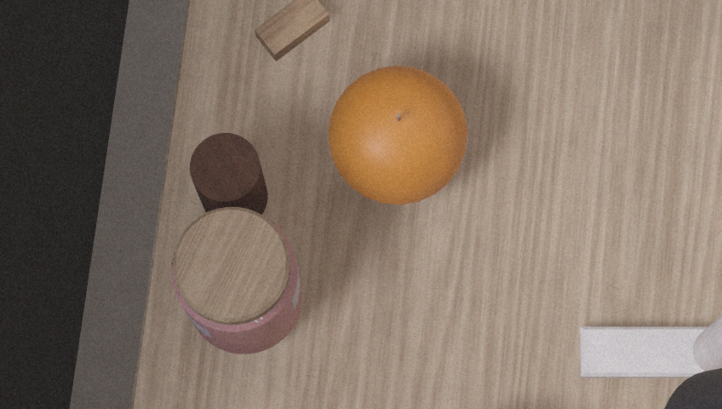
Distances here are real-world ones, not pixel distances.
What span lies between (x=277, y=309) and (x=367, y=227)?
0.131 metres

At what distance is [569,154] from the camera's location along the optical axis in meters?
1.241

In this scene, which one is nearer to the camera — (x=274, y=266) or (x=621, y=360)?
(x=274, y=266)

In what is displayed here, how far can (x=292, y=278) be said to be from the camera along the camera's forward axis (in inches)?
44.24

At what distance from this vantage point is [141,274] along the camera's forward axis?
2067mm

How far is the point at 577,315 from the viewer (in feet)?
4.005

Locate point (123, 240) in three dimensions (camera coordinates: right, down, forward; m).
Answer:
(-0.243, 0.037, 2.074)

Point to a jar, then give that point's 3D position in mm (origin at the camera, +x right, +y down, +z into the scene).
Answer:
(237,279), at (-67, 41, 1105)

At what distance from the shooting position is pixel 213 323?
1.118m

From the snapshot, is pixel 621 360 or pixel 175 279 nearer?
pixel 175 279

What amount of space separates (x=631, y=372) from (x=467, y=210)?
0.457ft

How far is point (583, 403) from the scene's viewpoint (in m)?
1.210

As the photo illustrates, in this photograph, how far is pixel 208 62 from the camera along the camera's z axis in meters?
1.255

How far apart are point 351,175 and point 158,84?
95.0 centimetres

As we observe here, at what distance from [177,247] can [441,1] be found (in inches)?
10.28

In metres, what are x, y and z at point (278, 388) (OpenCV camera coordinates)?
(-0.049, 0.110, 1.213)

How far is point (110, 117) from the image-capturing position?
208.9 cm

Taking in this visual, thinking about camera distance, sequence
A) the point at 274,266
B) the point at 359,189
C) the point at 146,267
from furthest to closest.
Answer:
the point at 146,267 > the point at 359,189 > the point at 274,266
